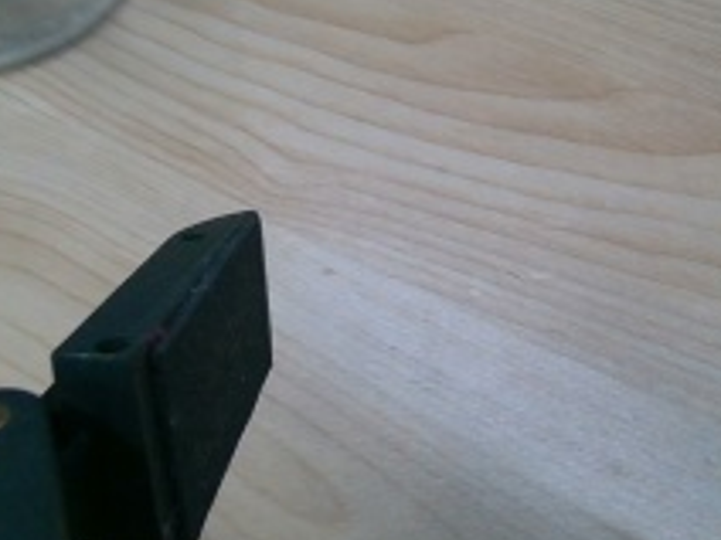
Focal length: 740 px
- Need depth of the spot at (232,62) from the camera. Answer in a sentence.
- The range from the camera to the spot at (232,62) is 210 mm.
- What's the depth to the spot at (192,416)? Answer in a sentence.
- The camera is separated from the spot at (192,416) by 78 mm.
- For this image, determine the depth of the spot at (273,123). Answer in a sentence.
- The photo places the spot at (273,123) at a depth of 193 mm.
